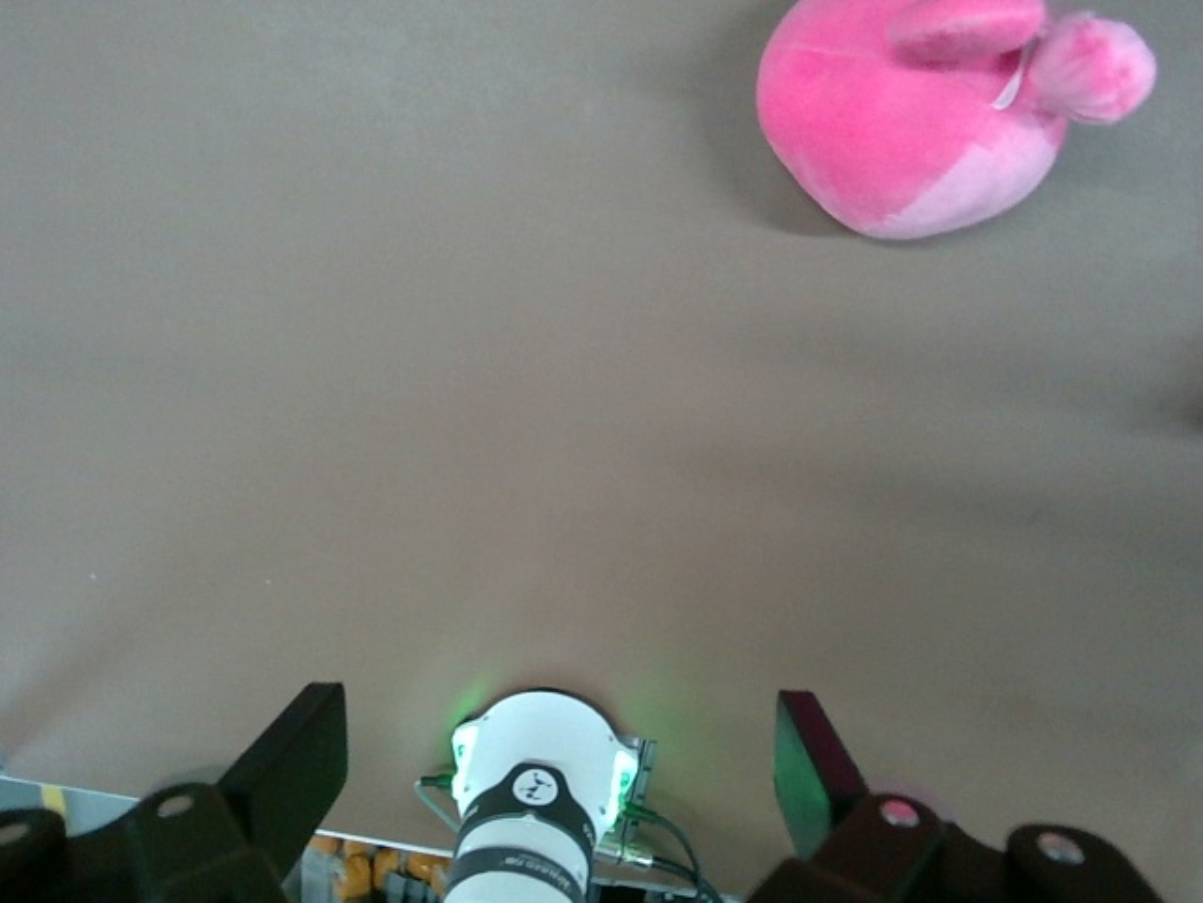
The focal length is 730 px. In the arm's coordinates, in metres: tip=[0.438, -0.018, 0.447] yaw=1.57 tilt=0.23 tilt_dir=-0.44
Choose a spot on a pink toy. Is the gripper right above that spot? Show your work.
Pink toy: pixel (916, 113)
Spot straight below the gripper: (647, 378)
Gap right in the image ≈ 0.145 m
Gap up in the image ≈ 0.166 m
Image right, in the arm's axes = (cos(yaw), sin(yaw)) = (cos(1.57), sin(1.57)) = (0.001, 1.000)
Image up, in the arm's axes = (-sin(yaw), cos(yaw)) = (-1.000, 0.001)
Move = gap right × image right + gap up × image up = 0.145 × (0.001, 1.000) + 0.166 × (-1.000, 0.001) = (-0.166, 0.145) m
New position = tip + move = (0.438, -0.018) + (-0.166, 0.145) = (0.272, 0.127) m
Distance to move = √((-0.166)² + 0.145²) = 0.220 m
Lined up (within 0.02 m)? 0.220 ≥ 0.02, so no
